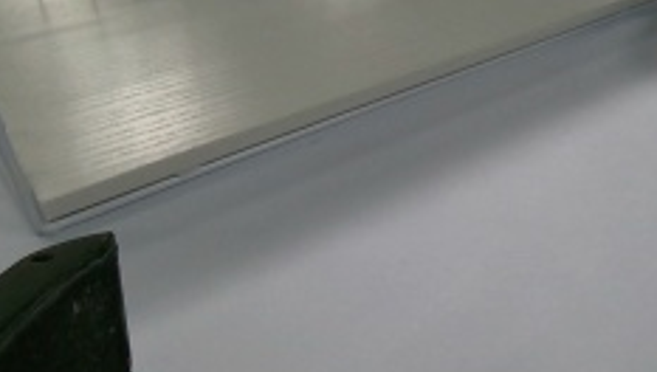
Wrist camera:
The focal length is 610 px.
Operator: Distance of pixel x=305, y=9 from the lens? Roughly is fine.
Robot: approximately 330 millimeters
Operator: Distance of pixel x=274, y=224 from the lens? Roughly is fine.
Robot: approximately 232 millimeters
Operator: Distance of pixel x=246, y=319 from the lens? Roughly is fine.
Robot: approximately 200 millimeters
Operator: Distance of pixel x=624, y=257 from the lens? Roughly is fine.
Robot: approximately 228 millimeters
